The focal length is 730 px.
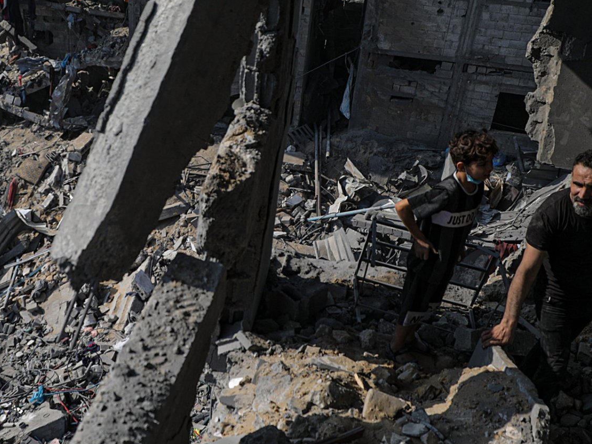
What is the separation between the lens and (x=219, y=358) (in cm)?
566

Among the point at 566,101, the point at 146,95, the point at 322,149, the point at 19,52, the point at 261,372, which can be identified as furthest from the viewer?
the point at 19,52

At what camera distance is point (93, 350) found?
8554 millimetres

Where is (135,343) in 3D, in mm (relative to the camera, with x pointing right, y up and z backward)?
(-840, -627, -3721)

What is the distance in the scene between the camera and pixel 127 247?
3.55 meters

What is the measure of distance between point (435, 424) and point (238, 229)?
1.85 metres

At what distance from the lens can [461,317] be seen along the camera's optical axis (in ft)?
20.3

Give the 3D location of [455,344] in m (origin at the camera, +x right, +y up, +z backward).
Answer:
(1.13, -0.91, -5.84)

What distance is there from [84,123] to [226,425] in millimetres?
10960

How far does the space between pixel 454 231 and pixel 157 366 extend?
2433 mm

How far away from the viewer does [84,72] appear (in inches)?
602

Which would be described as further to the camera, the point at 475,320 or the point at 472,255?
the point at 472,255

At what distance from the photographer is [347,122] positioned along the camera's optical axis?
15.2 meters

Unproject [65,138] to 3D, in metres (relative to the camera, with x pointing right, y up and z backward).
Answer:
(-4.78, 1.72, -14.48)

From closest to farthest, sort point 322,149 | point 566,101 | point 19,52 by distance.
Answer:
point 566,101 → point 322,149 → point 19,52

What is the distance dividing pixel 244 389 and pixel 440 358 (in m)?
1.43

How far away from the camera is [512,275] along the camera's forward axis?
7.06 m

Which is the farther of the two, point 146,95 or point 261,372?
point 261,372

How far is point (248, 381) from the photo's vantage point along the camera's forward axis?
5317 mm

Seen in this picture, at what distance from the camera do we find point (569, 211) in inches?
179

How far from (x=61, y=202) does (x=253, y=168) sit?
8.14 metres

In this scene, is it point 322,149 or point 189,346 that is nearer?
point 189,346

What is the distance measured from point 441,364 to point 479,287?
1.35 metres
